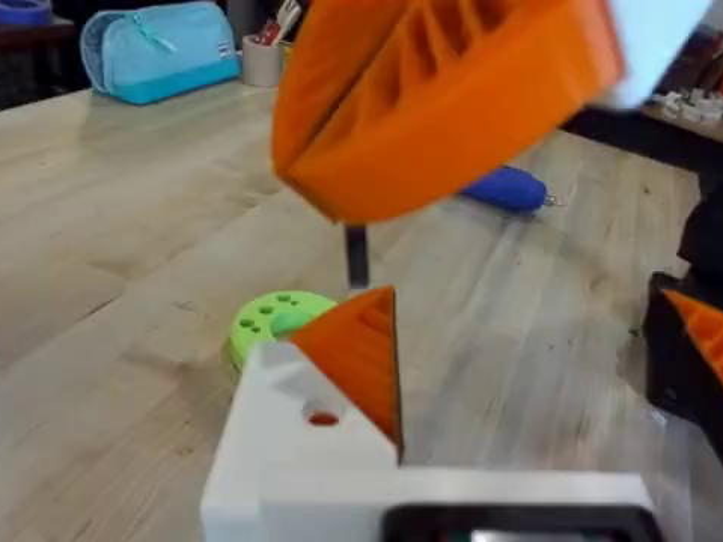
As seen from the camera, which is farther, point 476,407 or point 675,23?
point 476,407

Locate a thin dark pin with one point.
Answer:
(356,258)

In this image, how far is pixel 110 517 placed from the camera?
279 millimetres

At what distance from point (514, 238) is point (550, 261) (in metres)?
0.047

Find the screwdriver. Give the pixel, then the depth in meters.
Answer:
[503,190], 0.610 meters

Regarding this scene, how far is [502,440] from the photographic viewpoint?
35.1cm

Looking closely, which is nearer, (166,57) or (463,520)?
(463,520)

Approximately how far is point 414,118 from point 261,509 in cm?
6.7

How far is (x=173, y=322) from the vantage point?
0.397m

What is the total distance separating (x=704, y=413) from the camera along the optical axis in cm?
12.9

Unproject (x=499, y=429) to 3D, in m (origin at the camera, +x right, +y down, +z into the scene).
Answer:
(0.092, 0.105, 0.358)

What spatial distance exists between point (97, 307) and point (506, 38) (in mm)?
381

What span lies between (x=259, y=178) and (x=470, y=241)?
23.4 centimetres

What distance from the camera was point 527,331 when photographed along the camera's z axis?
1.472 feet

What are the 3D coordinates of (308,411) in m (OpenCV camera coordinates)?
(-0.010, 0.027, 0.104)

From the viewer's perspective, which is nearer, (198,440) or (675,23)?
(675,23)

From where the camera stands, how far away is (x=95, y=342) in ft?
1.217

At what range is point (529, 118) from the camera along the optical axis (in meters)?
0.094

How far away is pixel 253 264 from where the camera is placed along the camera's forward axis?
46.9 cm
